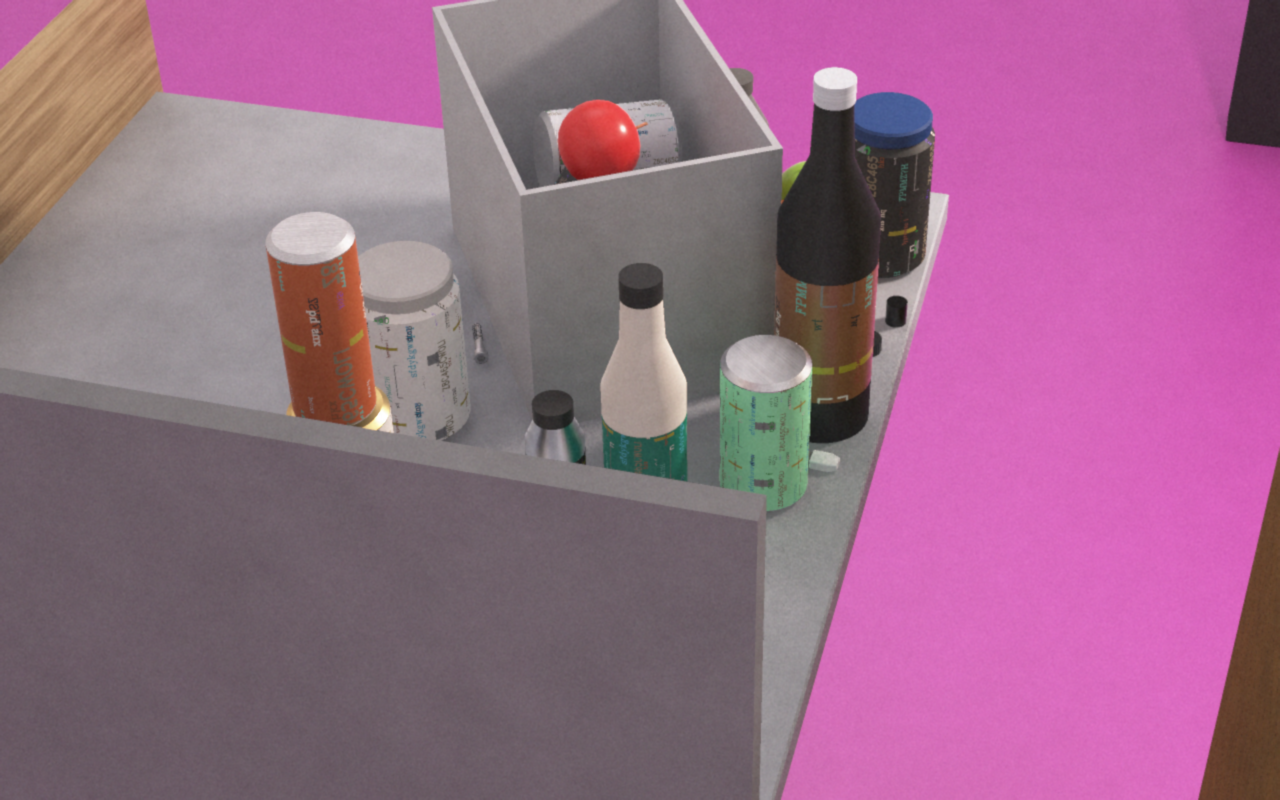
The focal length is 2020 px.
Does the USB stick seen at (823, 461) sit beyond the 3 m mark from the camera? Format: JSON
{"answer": false}
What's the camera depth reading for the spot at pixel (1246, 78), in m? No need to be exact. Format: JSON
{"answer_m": 3.5}
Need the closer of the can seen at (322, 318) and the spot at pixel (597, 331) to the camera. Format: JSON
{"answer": "can seen at (322, 318)"}
